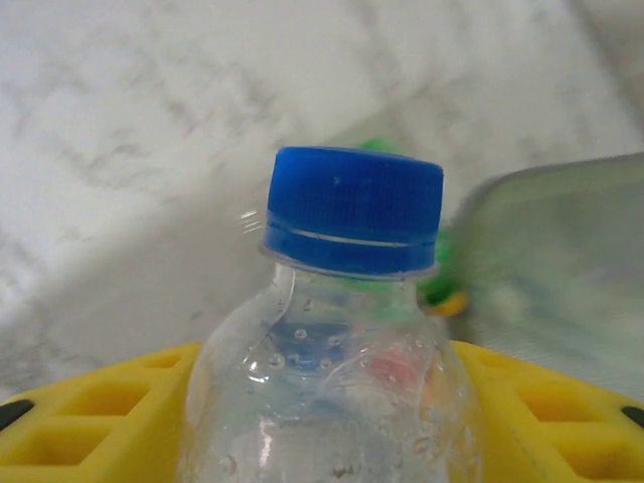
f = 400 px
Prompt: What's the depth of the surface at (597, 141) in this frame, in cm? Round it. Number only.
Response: 48

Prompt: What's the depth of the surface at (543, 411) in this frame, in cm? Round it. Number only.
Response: 7

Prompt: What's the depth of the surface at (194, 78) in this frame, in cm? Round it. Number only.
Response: 26

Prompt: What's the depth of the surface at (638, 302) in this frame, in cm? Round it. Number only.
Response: 22

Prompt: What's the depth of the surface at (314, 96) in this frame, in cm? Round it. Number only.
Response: 30

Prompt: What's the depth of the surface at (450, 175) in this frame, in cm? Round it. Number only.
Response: 37

